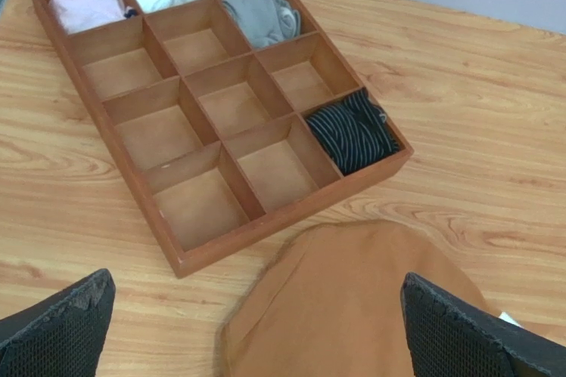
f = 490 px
[INFO] forward fingertip travel left to the wooden divider box located at x=285, y=220: 217 mm
[INFO] the wooden divider box located at x=285, y=220 lateral side relative to the gripper: Right
